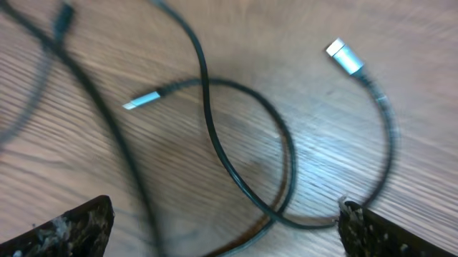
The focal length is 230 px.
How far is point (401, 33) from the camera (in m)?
0.19
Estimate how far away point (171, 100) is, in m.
0.19
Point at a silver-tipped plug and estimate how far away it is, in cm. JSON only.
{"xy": [339, 51], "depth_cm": 19.0}
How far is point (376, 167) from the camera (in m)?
0.18
